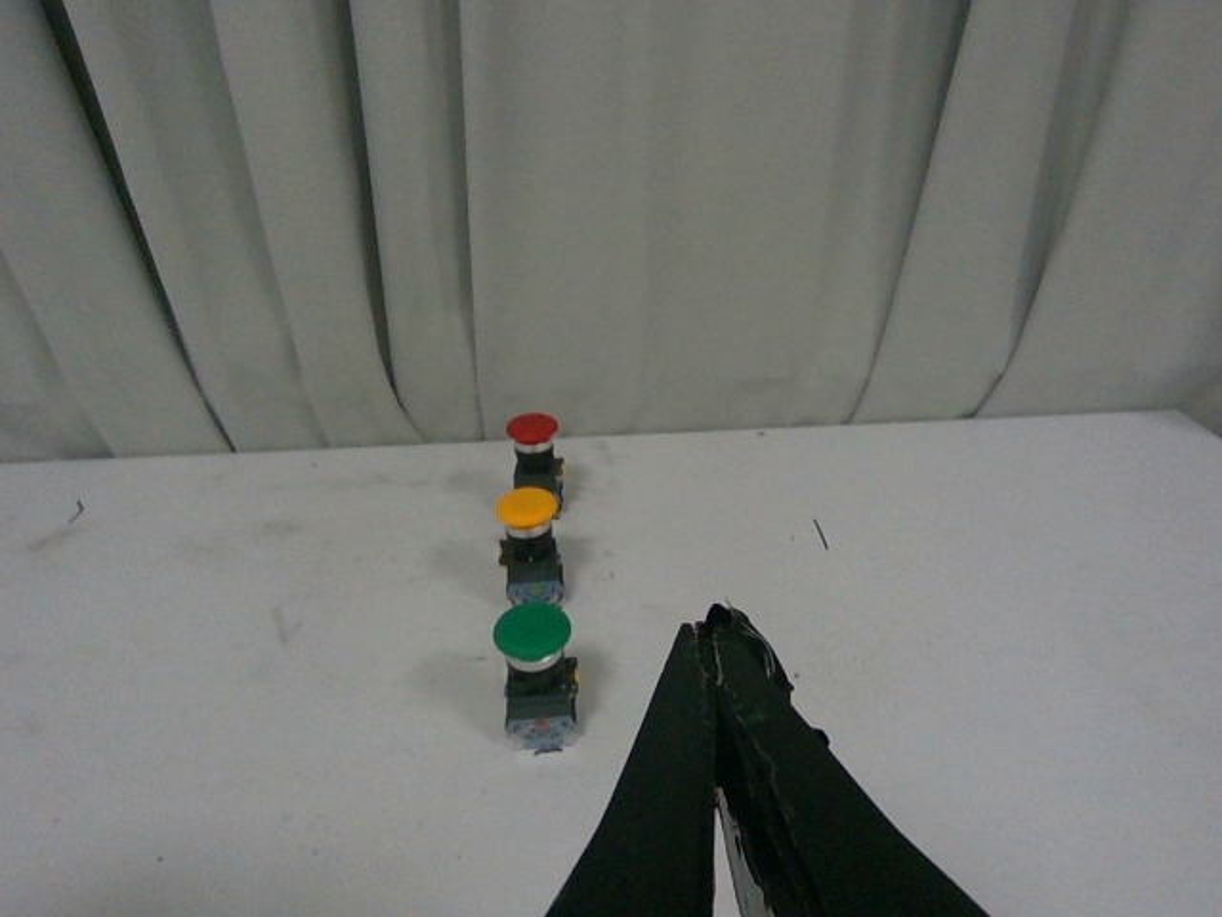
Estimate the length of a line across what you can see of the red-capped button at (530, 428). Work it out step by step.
Actual size ≈ 3.6 cm
Opposite edges: (506, 428), (556, 428)
Size in the image = 556 − 506 = 50 px
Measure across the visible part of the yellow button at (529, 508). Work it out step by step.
Actual size ≈ 3.6 cm
Opposite edges: (497, 508), (556, 508)
Size in the image = 556 − 497 = 59 px
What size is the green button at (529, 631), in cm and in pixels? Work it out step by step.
Actual size ≈ 3.6 cm
Opposite edges: (499, 647), (563, 615)
Size in the image = √((563 − 499)² + (647 − 615)²) = 72 px
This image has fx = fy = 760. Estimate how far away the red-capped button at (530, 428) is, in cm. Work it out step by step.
Distance = focal length × actual size / size in the image = 760 × 3.6 / 50 = 54.7 cm
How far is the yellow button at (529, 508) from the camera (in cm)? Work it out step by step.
Distance = focal length × actual size / size in the image = 760 × 3.6 / 59 = 46.4 cm
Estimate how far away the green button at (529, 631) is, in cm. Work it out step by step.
Distance = focal length × actual size / size in the image = 760 × 3.6 / 72 = 38.0 cm
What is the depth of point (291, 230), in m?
0.55
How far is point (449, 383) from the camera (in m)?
0.65
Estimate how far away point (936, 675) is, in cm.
44.1
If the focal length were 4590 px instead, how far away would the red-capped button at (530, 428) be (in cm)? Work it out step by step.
Distance = focal length × actual size / size in the image = 4590 × 3.6 / 50 = 330.5 cm
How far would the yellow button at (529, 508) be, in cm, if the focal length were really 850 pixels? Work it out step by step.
Distance = focal length × actual size / size in the image = 850 × 3.6 / 59 = 51.9 cm
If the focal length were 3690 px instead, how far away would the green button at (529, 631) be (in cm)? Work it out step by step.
Distance = focal length × actual size / size in the image = 3690 × 3.6 / 72 = 184.5 cm
